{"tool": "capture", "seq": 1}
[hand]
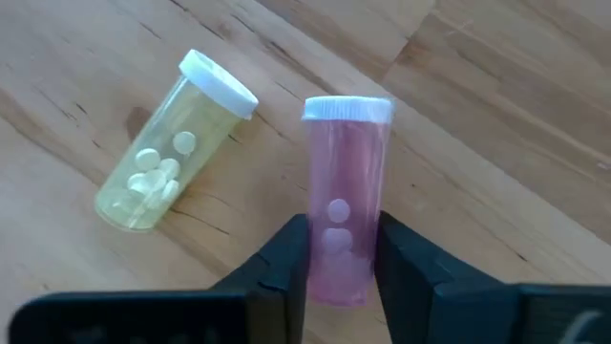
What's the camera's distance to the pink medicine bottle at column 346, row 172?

Roughly 3.7 inches

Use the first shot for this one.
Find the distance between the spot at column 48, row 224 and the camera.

Roughly 5.2 inches

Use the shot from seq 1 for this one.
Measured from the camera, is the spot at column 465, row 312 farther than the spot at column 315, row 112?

No

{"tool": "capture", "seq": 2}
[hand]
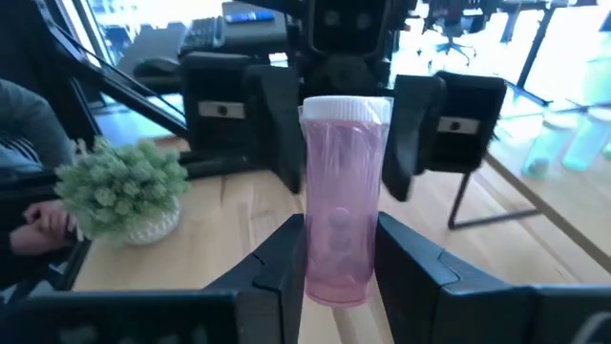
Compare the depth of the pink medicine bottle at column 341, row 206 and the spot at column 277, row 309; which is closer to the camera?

The spot at column 277, row 309

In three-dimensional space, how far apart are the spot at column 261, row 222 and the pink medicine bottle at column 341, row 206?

Roughly 15.7 inches

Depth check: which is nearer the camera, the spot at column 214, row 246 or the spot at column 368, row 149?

The spot at column 368, row 149

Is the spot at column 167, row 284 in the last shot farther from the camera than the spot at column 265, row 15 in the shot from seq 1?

Yes

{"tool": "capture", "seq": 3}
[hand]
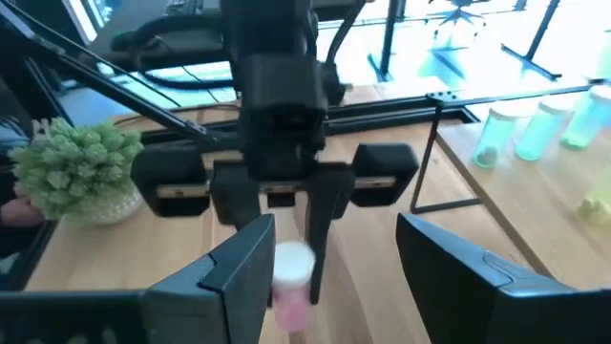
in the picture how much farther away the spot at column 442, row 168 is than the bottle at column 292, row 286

Roughly 14.4 inches

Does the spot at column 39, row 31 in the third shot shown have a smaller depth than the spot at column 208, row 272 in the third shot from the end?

No

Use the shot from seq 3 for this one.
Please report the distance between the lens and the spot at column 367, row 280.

Roughly 15.0 inches

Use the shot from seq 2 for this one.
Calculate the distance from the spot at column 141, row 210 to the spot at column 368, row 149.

Roughly 14.9 inches

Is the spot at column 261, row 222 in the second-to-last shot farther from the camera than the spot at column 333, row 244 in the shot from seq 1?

Yes

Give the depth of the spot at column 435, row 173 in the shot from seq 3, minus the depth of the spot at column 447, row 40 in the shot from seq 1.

16.3 inches

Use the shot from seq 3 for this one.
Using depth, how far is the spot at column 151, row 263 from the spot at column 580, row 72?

Roughly 134.5 inches

